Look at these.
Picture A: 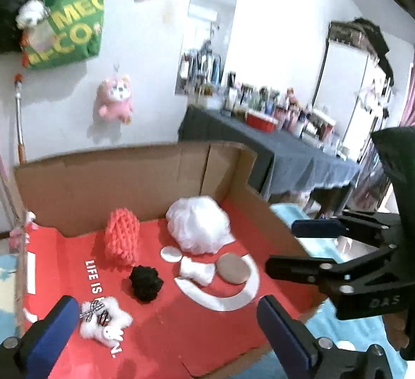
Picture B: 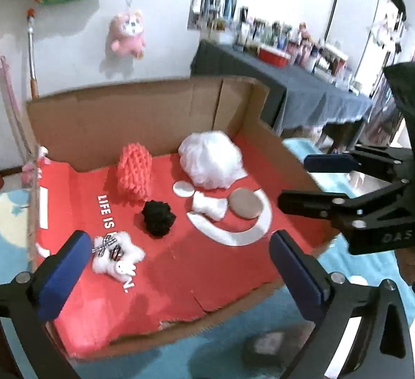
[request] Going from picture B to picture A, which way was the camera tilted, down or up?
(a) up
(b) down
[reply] a
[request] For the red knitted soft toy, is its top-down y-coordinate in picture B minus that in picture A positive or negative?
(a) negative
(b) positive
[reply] a
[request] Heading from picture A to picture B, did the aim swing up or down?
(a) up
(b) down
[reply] b
